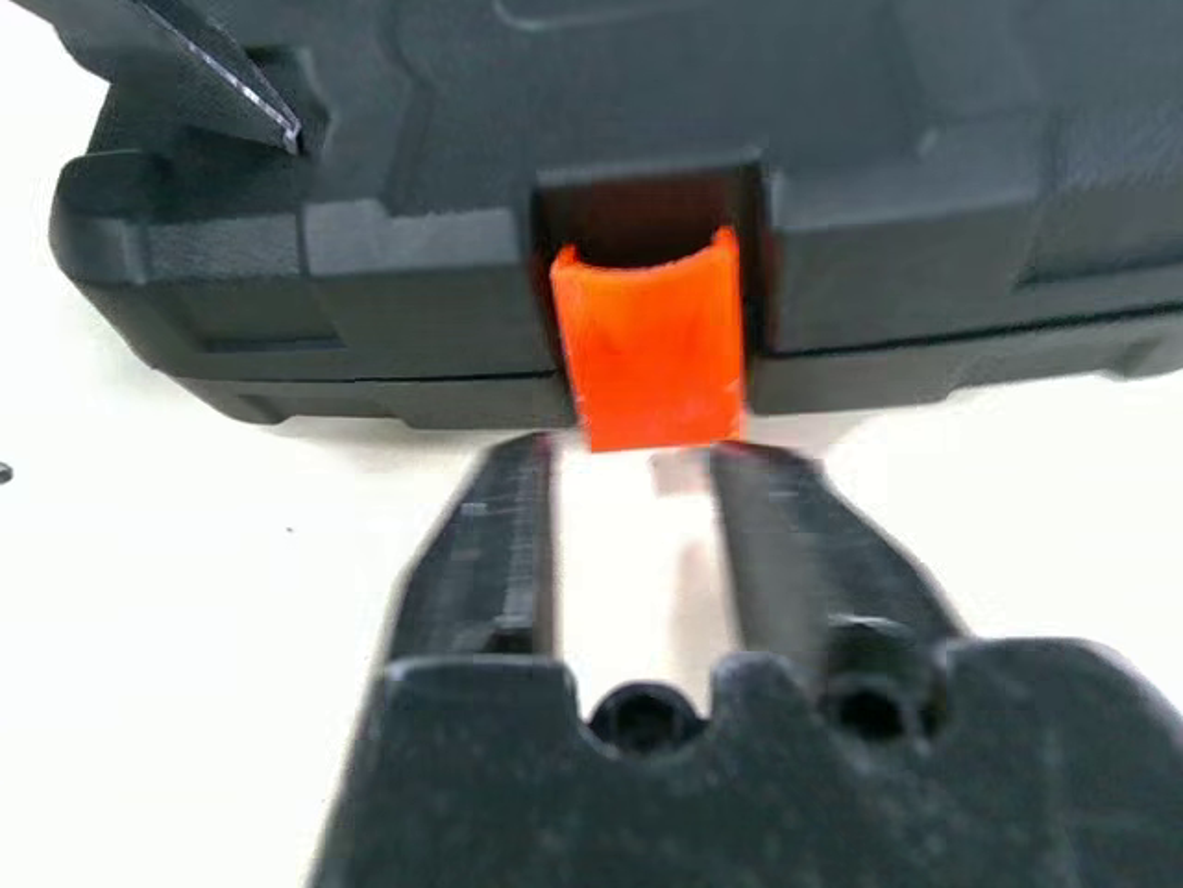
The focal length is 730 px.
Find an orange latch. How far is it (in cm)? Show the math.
Pixel: (651, 333)
Edges: (565, 353), (742, 333)
Apparent span = sqrt((742 - 565)**2 + (353 - 333)**2) = 178 px
Physical span ~ 2.9 cm
Distance from the camera = focal length * physical span / apparent span = 730 * 2.9 / 178 = 11.9 cm
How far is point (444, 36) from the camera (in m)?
0.140
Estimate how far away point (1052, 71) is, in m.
0.112
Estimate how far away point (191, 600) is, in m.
0.147
